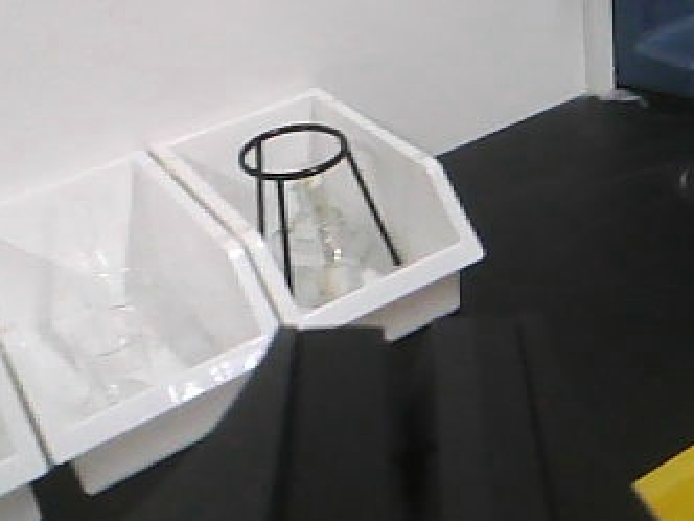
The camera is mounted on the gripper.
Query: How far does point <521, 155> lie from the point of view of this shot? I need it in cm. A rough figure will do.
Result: Roughly 95cm.
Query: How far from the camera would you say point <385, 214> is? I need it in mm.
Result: Roughly 803mm.
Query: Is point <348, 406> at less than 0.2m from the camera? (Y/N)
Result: Y.
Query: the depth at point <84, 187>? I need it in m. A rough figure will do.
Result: Roughly 0.80m.
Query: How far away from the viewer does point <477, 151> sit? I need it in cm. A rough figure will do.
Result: Roughly 97cm.
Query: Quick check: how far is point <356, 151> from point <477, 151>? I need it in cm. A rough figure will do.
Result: Roughly 20cm.
